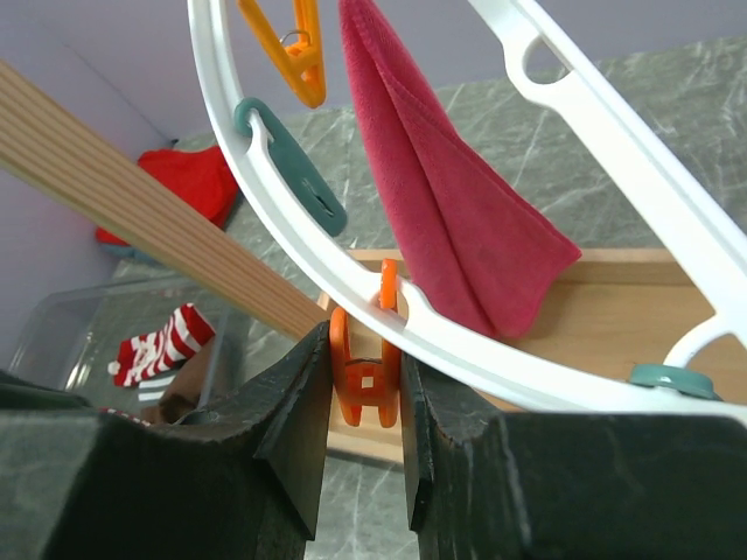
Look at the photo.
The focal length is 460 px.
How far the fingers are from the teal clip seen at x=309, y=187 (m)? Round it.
0.05 m

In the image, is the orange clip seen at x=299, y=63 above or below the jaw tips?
above

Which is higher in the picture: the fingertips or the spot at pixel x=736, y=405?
the fingertips

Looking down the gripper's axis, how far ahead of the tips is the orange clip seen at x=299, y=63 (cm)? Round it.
12 cm

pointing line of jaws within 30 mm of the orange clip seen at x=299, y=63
no

